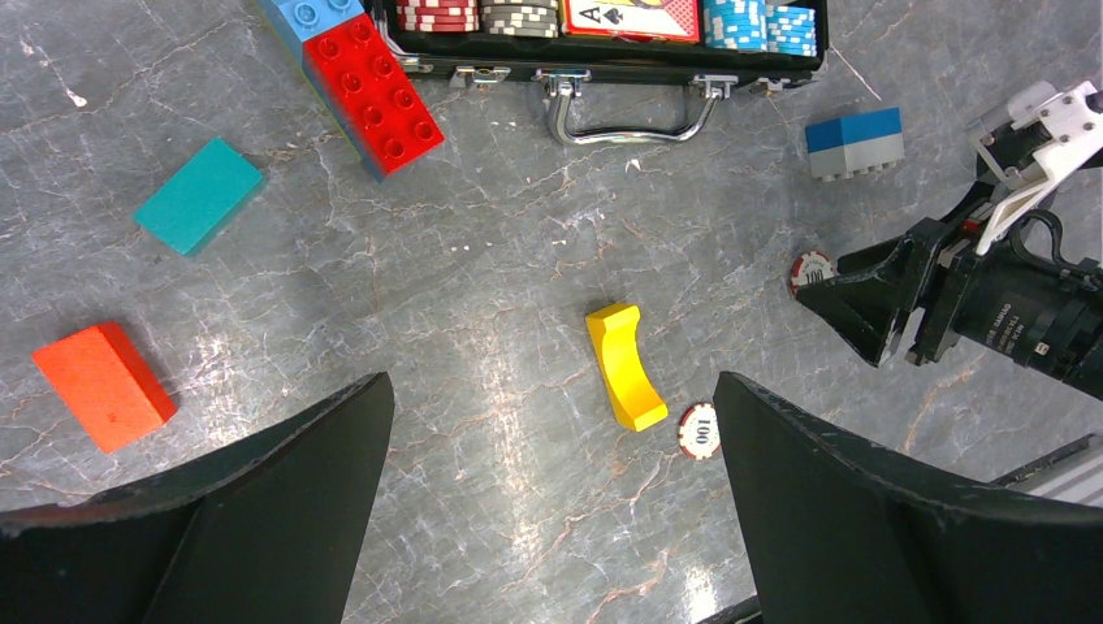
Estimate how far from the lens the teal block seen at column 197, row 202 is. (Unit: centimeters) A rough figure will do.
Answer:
The camera is separated from the teal block seen at column 197, row 202 by 25cm.
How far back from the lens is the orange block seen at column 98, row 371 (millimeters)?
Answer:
The camera sees the orange block seen at column 98, row 371 at a depth of 235mm.
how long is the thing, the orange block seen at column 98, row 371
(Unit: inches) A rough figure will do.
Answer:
A ruler laid along the orange block seen at column 98, row 371 would read about 2in.
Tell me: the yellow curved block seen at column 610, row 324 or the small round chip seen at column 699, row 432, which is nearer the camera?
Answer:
Between the yellow curved block seen at column 610, row 324 and the small round chip seen at column 699, row 432, the one more in the foreground is the yellow curved block.
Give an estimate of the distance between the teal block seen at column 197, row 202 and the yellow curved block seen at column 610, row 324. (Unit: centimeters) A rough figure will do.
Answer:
The segment joining the teal block seen at column 197, row 202 and the yellow curved block seen at column 610, row 324 has a length of 22cm.
